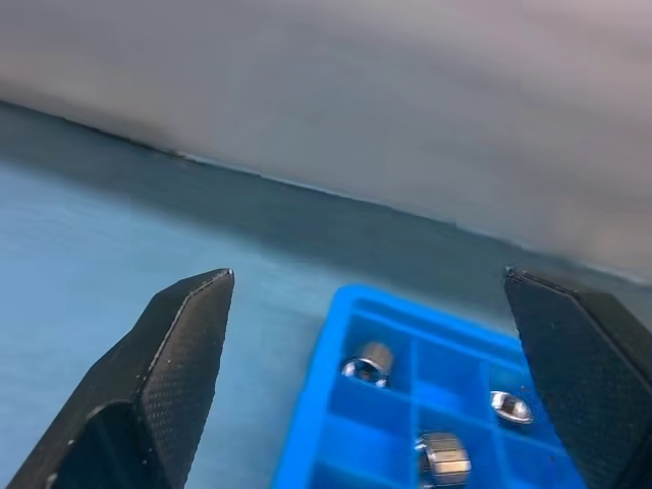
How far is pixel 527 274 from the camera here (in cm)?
9.5

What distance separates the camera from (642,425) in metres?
0.061

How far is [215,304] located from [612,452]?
80mm

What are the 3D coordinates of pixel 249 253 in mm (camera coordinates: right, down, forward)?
(-77, 5, 403)

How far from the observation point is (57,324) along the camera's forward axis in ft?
0.880

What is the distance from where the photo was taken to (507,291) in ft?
0.334

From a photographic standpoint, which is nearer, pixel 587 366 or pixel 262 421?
pixel 587 366

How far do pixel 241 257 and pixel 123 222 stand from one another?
0.121 meters

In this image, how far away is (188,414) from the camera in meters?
0.074

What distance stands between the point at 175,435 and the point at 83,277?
0.965 feet

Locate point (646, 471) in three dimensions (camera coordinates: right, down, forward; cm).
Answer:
(4.9, 3.4, 6.1)

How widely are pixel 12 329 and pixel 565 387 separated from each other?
1.008 feet

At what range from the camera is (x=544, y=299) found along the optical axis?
87 millimetres

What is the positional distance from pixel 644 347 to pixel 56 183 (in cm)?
49.5

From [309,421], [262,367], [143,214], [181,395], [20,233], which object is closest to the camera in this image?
[181,395]

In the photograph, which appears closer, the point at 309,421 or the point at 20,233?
the point at 309,421

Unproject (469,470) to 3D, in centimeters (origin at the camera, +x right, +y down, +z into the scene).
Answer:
(8.9, 13.7, 24.5)

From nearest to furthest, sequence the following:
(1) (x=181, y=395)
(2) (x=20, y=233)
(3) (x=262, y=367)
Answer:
1. (1) (x=181, y=395)
2. (3) (x=262, y=367)
3. (2) (x=20, y=233)

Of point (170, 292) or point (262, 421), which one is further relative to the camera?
point (262, 421)

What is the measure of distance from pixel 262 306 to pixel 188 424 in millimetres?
269

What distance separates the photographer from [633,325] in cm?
7.1

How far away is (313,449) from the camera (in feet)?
0.638

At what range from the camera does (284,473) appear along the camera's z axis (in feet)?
0.600
